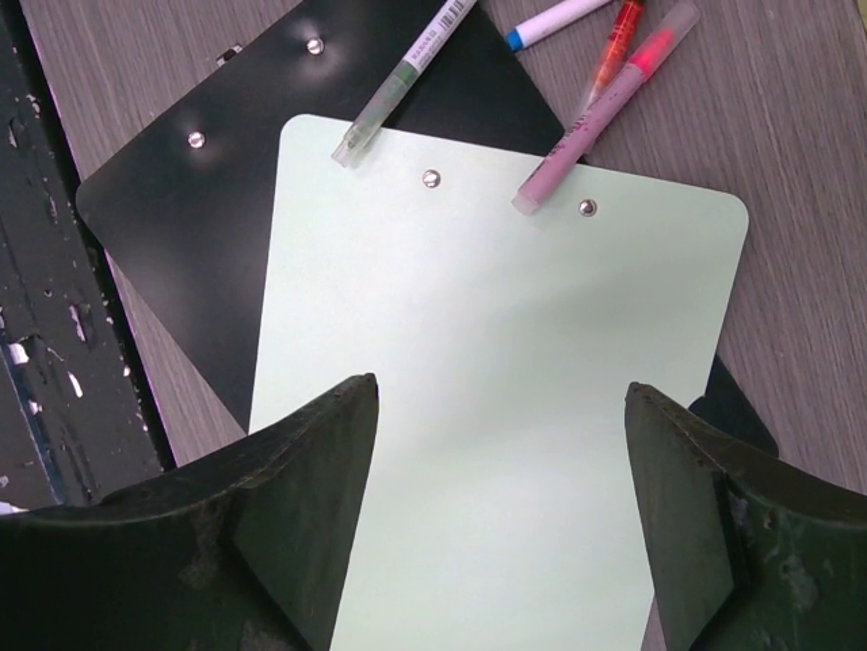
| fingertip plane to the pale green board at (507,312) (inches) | 4.0 |
